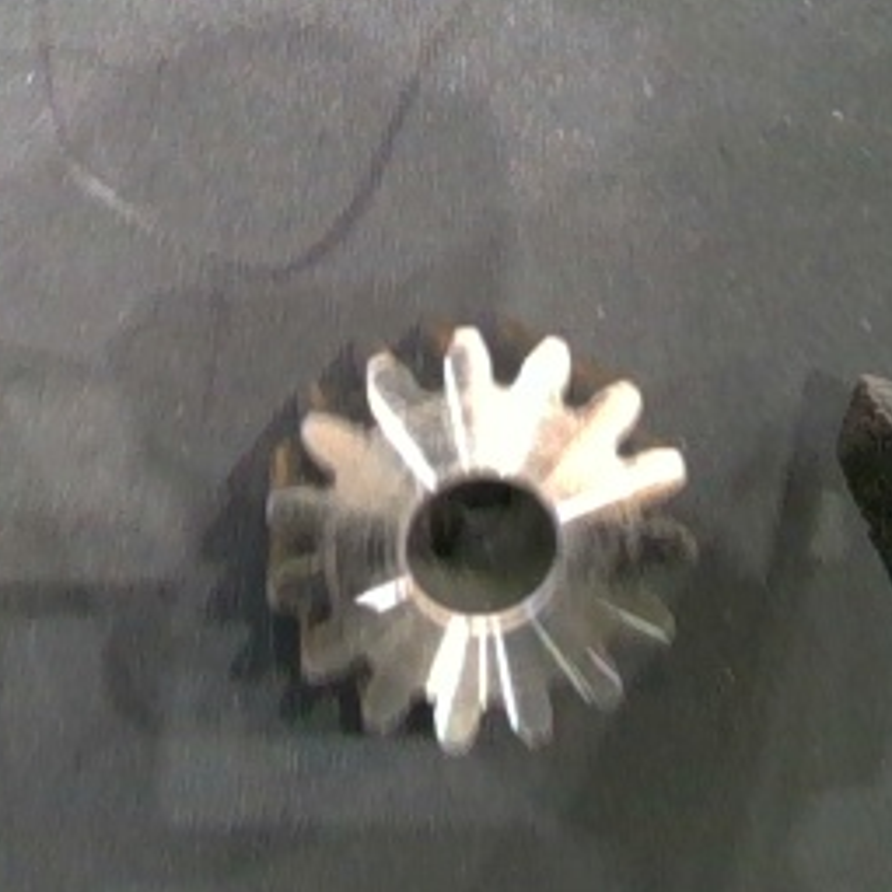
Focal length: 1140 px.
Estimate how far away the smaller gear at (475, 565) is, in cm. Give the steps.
Real size ≈ 4.1 cm
Edges: (475, 330), (475, 739)
Size in the image = 739 − 330 = 409 px
Depth = focal length × real size ÷ size in the image = 1140 × 4.1 ÷ 409 = 11.4 cm
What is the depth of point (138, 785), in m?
0.14
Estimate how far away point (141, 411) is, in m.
0.13
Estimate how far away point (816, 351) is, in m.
0.13
